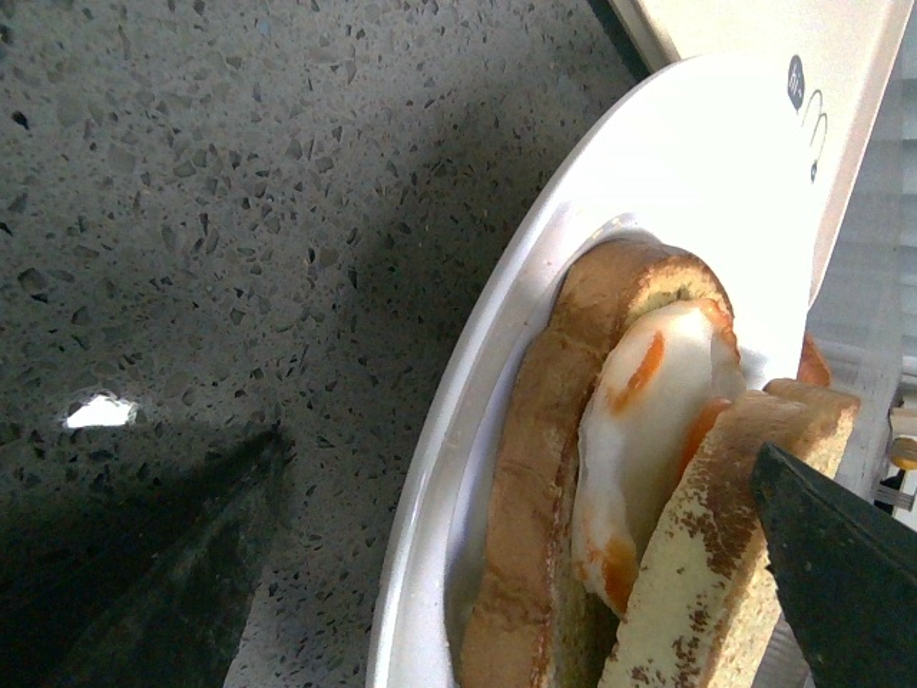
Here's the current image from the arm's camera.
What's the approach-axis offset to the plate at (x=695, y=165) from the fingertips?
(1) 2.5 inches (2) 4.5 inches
(1)
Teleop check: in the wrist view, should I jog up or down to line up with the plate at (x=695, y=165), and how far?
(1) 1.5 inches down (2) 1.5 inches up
(2)
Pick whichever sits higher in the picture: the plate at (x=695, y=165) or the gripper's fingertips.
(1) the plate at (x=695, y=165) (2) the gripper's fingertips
(1)
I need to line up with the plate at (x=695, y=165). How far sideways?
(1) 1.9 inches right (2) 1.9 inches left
(1)
